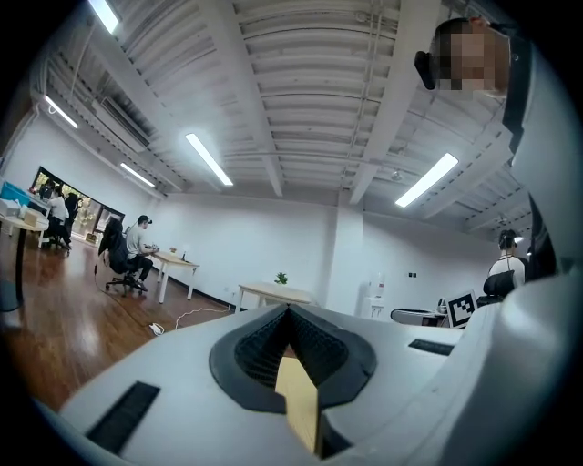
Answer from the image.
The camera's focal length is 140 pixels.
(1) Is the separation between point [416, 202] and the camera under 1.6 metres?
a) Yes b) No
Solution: b)
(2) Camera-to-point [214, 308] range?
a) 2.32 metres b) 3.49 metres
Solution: a)
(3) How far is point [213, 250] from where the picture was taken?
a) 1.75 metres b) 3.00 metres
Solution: b)
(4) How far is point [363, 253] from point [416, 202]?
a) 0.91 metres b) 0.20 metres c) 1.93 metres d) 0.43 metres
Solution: c)
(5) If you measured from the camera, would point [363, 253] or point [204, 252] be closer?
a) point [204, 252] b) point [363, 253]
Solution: b)
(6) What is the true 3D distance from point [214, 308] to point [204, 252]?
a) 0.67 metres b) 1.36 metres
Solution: b)
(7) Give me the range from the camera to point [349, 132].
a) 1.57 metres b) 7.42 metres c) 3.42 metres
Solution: a)
